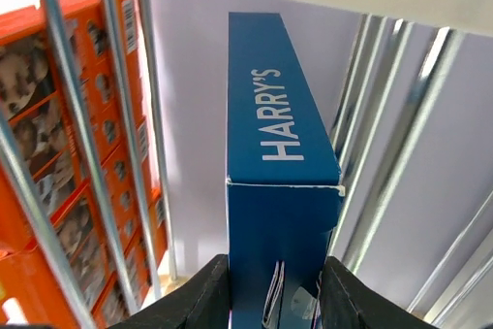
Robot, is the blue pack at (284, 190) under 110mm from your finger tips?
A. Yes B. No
A

